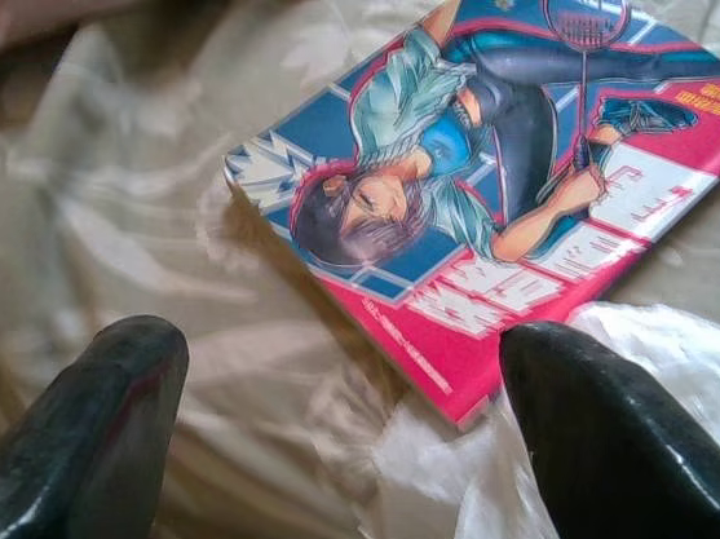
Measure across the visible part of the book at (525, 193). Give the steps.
True size ≈ 15.2 cm
Edges: (384, 48), (611, 282)
Apparent size = √((611 − 384)² + (282 − 48)²) = 326 px
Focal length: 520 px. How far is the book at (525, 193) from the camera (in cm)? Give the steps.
Depth = focal length × true size ÷ apparent size = 520 × 15.2 ÷ 326 = 24.2 cm
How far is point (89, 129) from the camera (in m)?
0.269
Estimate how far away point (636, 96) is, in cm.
23.0
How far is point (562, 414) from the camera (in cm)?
8.1
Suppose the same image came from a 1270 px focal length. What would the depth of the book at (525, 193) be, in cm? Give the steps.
Depth = focal length × true size ÷ apparent size = 1270 × 15.2 ÷ 326 = 59.2 cm
